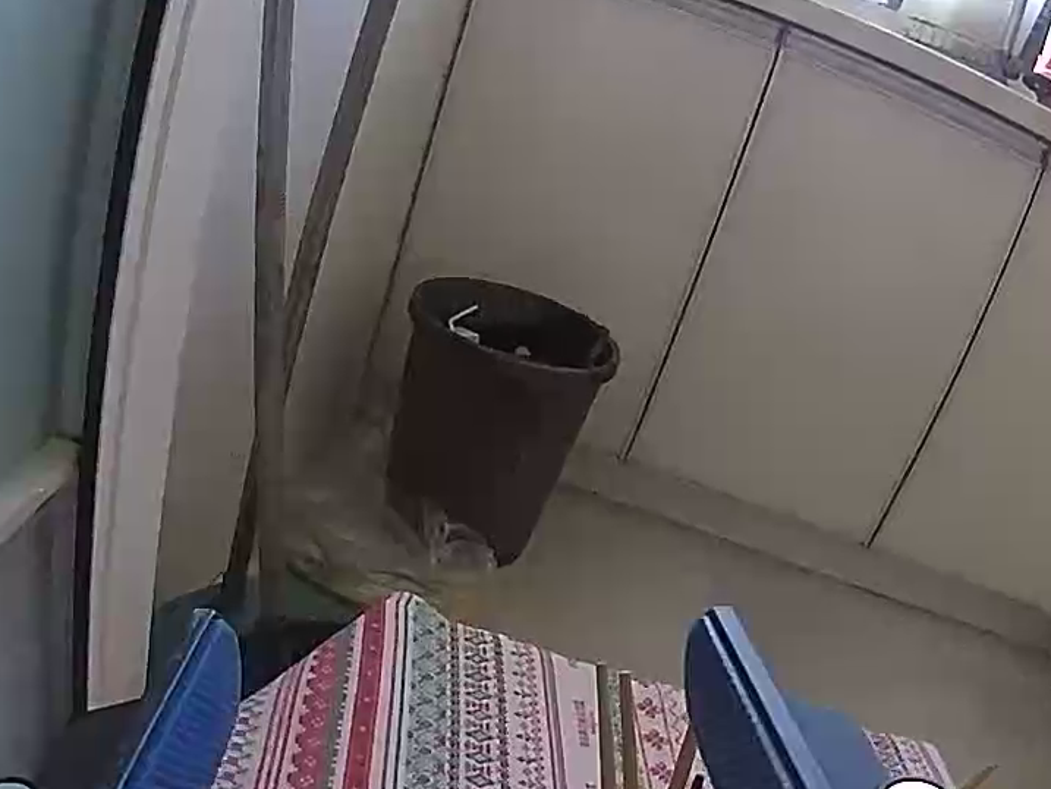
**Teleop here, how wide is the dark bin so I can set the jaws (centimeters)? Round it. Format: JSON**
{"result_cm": 21}

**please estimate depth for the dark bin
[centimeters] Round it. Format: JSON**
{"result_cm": 98}

